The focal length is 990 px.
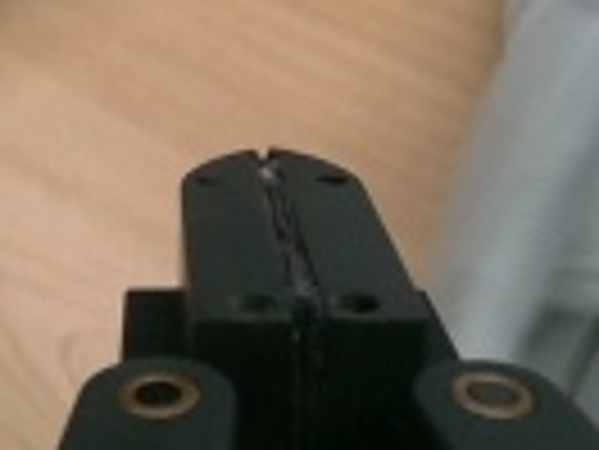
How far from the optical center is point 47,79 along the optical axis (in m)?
0.256

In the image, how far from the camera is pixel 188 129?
0.810ft

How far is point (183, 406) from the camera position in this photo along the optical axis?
0.235ft

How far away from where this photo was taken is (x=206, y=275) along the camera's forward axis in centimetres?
8.7

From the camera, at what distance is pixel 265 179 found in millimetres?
113

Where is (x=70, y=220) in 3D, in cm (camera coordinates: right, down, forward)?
(-5.5, -0.1, 23.1)

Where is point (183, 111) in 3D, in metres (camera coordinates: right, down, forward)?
(-0.030, -0.029, 0.250)

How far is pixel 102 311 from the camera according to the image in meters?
0.218

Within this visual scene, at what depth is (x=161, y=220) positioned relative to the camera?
0.760 feet

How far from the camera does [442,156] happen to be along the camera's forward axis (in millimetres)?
242

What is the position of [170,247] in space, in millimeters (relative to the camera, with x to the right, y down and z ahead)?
(-30, 5, 227)

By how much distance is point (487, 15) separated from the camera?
26.9cm
